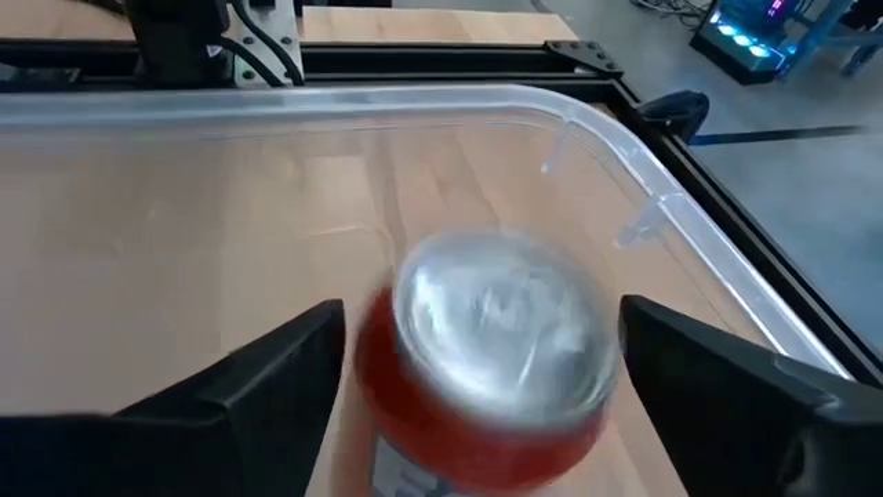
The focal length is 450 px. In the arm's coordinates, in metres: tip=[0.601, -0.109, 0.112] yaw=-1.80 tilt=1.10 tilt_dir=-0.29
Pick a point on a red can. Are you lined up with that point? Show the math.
Red can: at (482, 366)
Going straight down, the gripper lands at: (482, 324)
Gap right in the picture ≈ -0.005 m
Gap up in the picture ≈ -0.019 m
Picture right, in the arm's axes = (cos(yaw), sin(yaw)) = (cos(-1.80), sin(-1.80)) = (-0.227, -0.974)
Picture up, in the arm's axes = (-sin(yaw), cos(yaw)) = (0.974, -0.227)
Move = gap right × picture right + gap up × picture up = -0.005 × (-0.227, -0.974) + (-0.019) × (0.974, -0.227) = (-0.017, 0.009) m
Target = tip + move = (0.601, -0.109) + (-0.017, 0.009) = (0.584, -0.100) m
Length of the move = √((-0.017)² + 0.009²) = 0.019 m
Lined up (within 0.02 m)? 0.019 < 0.02, so yes
